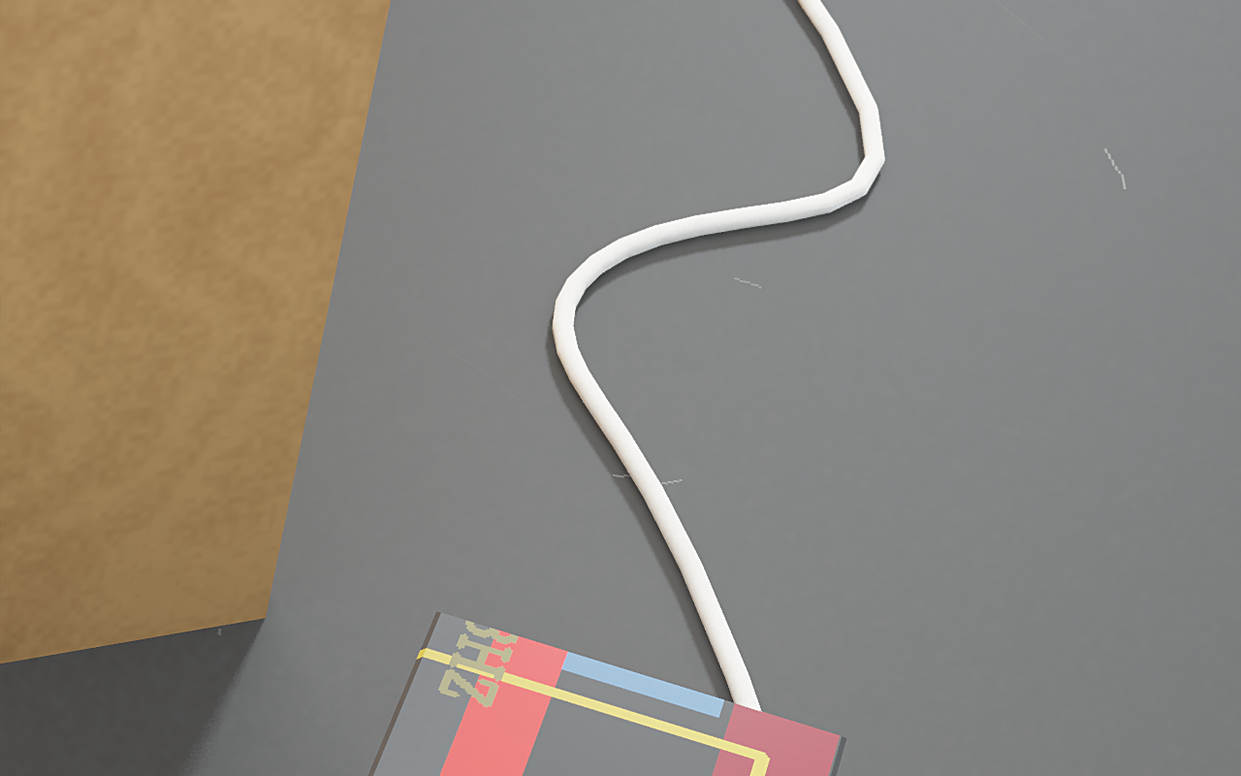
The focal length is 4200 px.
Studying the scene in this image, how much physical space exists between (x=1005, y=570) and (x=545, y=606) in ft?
0.290

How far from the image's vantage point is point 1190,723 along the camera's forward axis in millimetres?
728

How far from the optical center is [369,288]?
30.64 inches

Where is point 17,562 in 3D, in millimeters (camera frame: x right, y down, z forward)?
(-96, 28, 666)

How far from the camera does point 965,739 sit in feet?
2.338

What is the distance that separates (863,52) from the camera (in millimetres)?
877

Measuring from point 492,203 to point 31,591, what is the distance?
167 millimetres

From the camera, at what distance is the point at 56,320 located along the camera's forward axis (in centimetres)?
63.7

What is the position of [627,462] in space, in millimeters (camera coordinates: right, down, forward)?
(1, 13, 749)

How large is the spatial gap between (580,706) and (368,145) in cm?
24.4

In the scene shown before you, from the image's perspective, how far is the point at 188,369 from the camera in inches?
25.83

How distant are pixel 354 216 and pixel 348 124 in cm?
15.7

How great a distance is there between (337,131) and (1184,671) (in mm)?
195

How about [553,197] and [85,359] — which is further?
[553,197]

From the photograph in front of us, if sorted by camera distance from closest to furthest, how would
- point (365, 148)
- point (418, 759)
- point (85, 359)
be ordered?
point (418, 759), point (85, 359), point (365, 148)

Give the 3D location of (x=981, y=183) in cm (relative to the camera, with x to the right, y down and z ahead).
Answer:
(7.3, -4.1, 84.8)

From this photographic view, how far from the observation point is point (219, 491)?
0.677m

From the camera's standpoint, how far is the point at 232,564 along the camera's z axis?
68.9 cm

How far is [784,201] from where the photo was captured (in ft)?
2.718

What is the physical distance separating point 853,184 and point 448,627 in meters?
0.252

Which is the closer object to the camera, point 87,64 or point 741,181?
point 87,64

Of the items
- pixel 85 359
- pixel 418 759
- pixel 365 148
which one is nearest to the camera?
pixel 418 759
